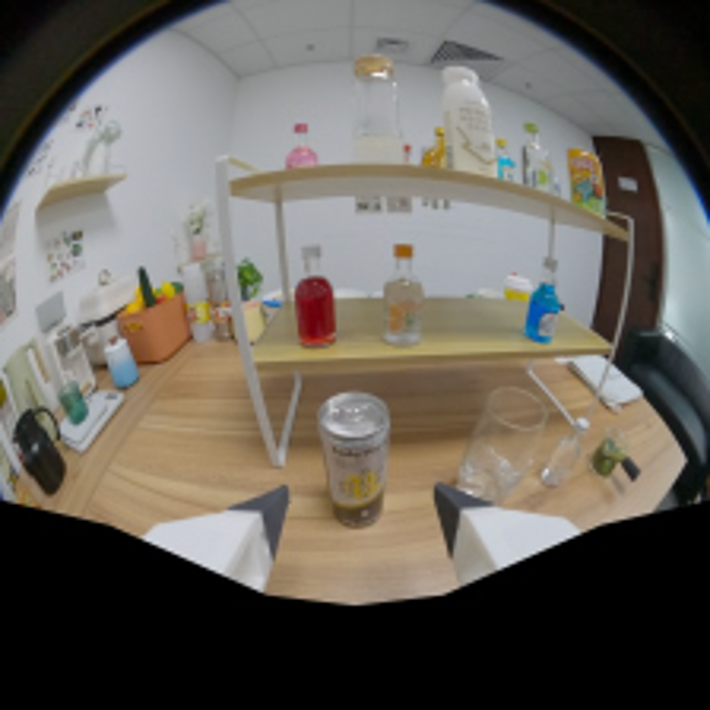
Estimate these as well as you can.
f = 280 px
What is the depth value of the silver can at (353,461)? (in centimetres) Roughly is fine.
20 cm.
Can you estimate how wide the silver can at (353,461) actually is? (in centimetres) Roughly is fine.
5 cm.
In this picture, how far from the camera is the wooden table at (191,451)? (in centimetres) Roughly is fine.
35 cm.
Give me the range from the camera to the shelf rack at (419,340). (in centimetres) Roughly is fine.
28 cm.
